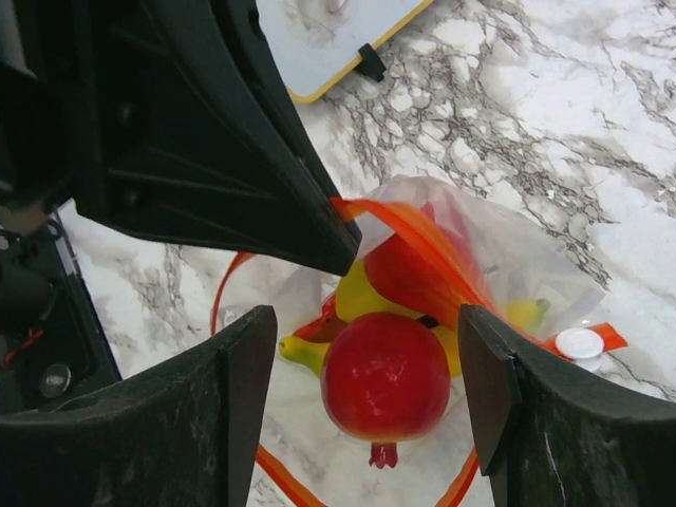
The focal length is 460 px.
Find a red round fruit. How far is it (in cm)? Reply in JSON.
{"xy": [383, 377], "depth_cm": 23.9}
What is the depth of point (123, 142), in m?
0.127
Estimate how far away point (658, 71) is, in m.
0.409
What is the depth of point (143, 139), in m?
0.132
